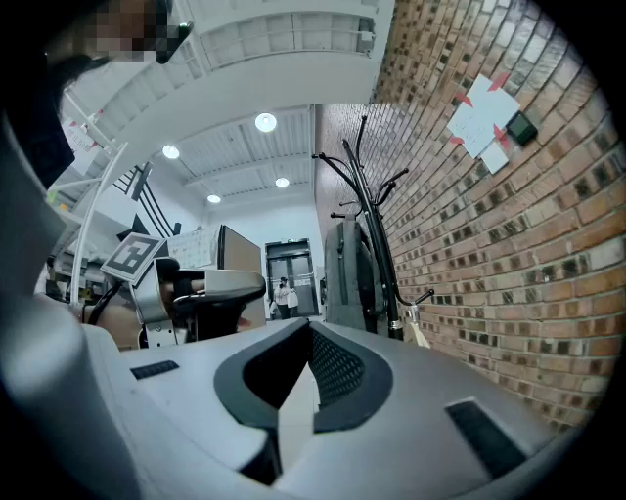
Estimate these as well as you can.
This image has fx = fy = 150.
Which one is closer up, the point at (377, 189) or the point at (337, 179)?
point at (377, 189)
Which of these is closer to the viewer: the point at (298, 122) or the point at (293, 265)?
point at (298, 122)
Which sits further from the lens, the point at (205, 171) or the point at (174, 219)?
point at (205, 171)
